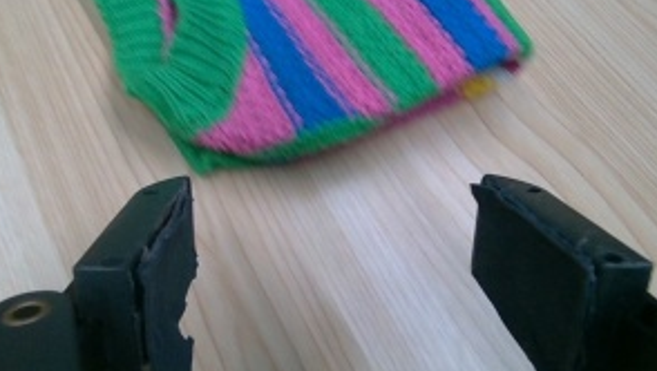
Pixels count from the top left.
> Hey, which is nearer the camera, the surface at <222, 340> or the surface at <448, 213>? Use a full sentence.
In the depth comparison of the surface at <222, 340> and the surface at <448, 213>, the closer one is the surface at <222, 340>.
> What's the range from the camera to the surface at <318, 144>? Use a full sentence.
Looking through the camera, the surface at <318, 144> is about 15.1 cm away.
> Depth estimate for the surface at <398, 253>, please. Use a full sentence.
From the lens, the surface at <398, 253> is about 15.8 cm away.
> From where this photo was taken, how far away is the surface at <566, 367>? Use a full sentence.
The surface at <566, 367> sits 7.6 cm from the camera.
